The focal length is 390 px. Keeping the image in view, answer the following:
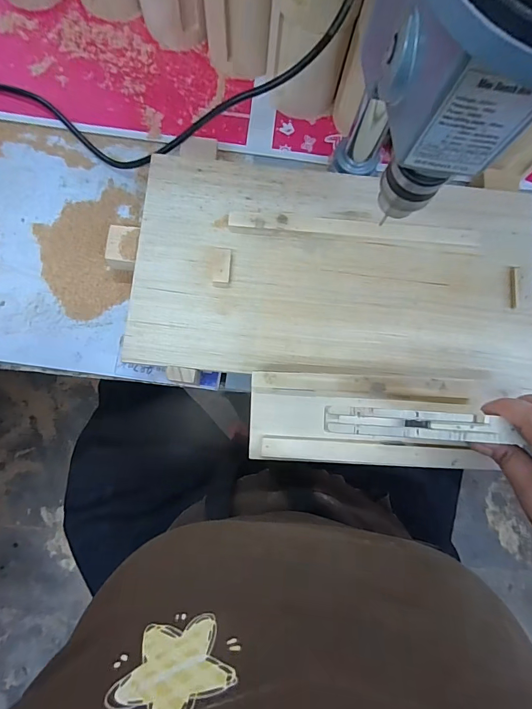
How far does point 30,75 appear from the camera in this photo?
42.9 centimetres

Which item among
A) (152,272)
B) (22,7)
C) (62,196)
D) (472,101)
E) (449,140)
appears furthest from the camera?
(22,7)

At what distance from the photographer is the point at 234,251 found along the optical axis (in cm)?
37.3

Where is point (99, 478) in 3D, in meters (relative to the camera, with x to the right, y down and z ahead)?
(-0.203, 0.150, 0.463)

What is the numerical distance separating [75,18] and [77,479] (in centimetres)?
54.8

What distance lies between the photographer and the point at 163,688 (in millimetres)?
147

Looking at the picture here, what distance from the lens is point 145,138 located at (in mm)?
425

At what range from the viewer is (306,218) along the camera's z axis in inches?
14.93

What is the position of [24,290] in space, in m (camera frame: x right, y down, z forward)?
(-0.241, -0.064, 0.384)

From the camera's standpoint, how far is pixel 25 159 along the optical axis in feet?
1.356

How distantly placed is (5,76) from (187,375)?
398 mm

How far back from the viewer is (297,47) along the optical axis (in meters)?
0.369

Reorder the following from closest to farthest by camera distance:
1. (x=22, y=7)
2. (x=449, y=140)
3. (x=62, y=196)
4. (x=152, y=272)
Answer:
1. (x=449, y=140)
2. (x=152, y=272)
3. (x=62, y=196)
4. (x=22, y=7)

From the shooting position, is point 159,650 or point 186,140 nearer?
point 159,650

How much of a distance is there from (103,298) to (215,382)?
142 mm

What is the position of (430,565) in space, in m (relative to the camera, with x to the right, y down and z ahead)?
(0.097, 0.125, 0.229)

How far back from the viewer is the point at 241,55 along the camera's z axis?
42.1 cm

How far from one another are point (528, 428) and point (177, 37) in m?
0.516

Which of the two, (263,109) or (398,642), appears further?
(263,109)

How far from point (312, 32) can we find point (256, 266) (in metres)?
0.206

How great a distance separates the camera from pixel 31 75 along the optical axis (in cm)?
43.0

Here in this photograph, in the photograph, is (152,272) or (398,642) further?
(152,272)

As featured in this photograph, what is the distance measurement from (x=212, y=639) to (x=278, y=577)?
4.4cm
